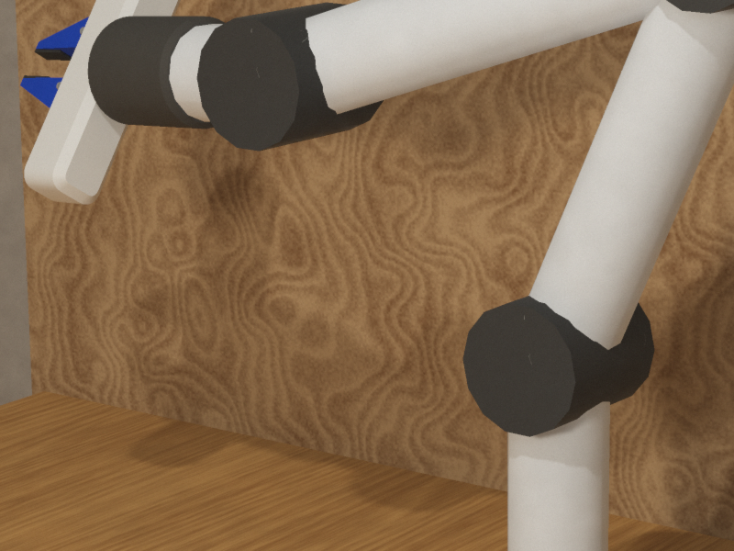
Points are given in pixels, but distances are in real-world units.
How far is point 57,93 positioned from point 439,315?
0.292 meters

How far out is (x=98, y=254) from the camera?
1.694 m

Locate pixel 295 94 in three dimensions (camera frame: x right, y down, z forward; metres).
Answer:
(-0.034, -0.088, 1.217)

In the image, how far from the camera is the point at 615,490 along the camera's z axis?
1.479m

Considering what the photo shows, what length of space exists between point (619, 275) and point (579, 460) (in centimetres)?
10.0

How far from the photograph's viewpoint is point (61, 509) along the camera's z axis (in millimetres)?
1503

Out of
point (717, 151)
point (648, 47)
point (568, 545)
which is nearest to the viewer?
point (648, 47)

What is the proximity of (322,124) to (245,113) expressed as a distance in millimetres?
39

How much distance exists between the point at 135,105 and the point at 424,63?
19.3cm

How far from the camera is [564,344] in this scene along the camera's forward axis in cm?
119.8

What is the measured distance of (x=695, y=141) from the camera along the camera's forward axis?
116.6cm

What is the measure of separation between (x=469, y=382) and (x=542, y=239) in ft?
0.834

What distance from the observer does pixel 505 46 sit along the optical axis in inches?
46.64

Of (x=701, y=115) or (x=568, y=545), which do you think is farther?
(x=568, y=545)

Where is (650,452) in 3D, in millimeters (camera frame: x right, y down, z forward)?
(165, 102, 1459)

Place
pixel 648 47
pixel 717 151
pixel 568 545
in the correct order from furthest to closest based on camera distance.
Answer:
pixel 717 151 > pixel 568 545 > pixel 648 47

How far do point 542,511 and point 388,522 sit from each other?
0.814 ft

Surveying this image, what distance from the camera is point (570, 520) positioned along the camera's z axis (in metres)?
1.239

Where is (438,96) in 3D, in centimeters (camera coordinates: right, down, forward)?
(4.2, -10.6, 150.0)

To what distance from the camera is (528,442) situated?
1.236 metres

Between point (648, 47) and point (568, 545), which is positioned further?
point (568, 545)

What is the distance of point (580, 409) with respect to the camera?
47.89 inches
